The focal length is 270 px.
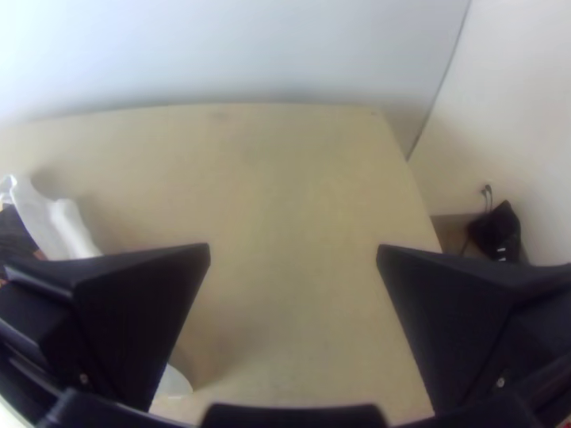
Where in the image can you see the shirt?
(57, 222)

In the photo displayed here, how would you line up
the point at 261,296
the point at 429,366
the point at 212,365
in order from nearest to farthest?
the point at 429,366, the point at 212,365, the point at 261,296

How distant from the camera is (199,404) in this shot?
0.212 metres

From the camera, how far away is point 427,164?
908 mm

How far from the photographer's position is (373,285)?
11.63 inches

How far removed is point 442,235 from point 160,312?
154.0 centimetres

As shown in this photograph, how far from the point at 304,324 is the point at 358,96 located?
24.23 inches

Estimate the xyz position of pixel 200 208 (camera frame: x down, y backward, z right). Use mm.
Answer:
(-5, -341, -110)

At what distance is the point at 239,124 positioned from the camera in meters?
0.438

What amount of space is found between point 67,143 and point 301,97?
1.899 feet

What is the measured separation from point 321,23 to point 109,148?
1.678ft

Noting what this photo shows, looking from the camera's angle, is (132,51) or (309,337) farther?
(132,51)

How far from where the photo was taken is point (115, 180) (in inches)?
14.03

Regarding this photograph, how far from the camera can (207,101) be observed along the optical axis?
658 mm

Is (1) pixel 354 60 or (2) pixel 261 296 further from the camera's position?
(1) pixel 354 60

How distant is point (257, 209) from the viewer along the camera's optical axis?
34.6cm

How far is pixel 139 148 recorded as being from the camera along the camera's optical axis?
0.396 meters

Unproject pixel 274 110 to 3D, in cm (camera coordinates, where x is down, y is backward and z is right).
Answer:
(-18.5, -46.5, -2.2)
